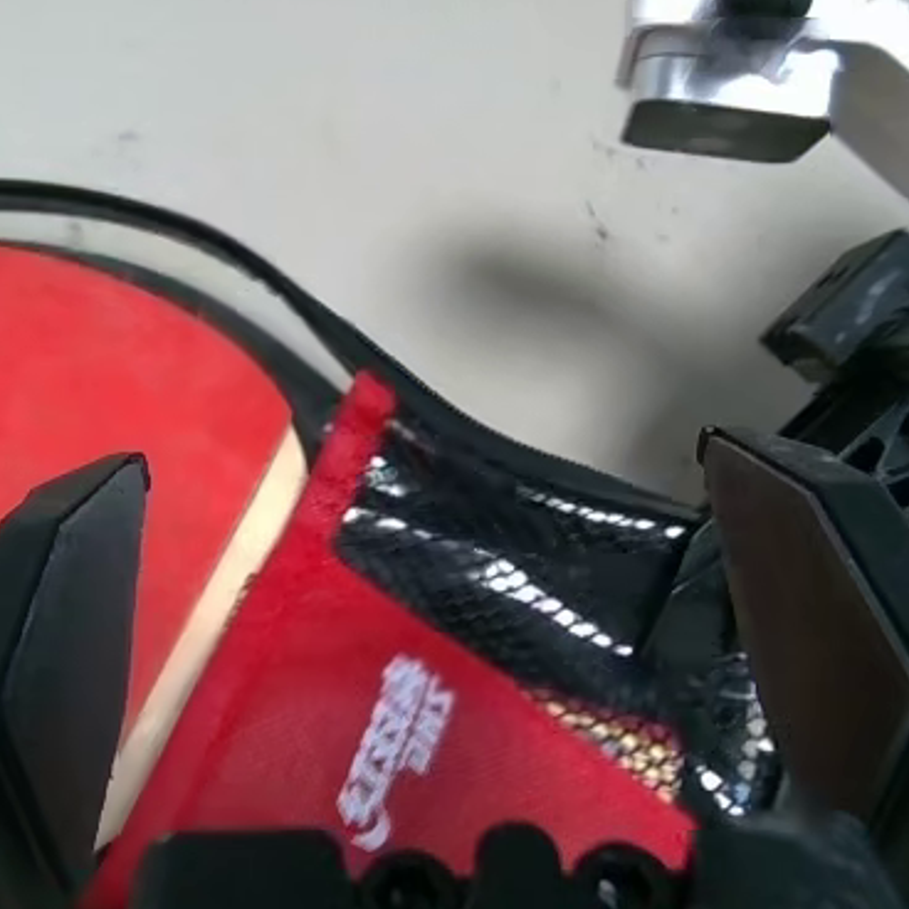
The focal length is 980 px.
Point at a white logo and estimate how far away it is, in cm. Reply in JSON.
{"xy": [413, 707], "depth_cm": 20.3}
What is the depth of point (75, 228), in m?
0.310
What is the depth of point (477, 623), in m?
0.219
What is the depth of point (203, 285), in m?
0.308
